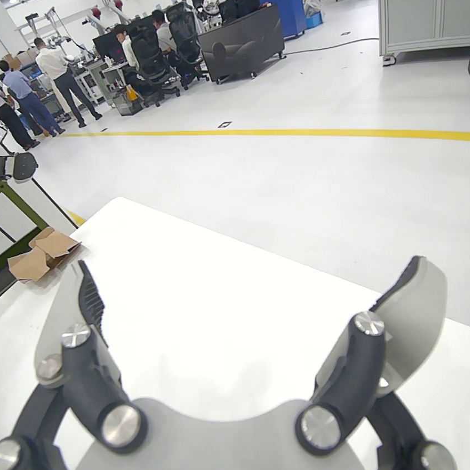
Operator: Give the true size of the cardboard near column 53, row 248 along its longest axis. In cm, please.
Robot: approx. 14.0 cm
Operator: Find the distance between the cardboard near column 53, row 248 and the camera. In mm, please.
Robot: approx. 591 mm
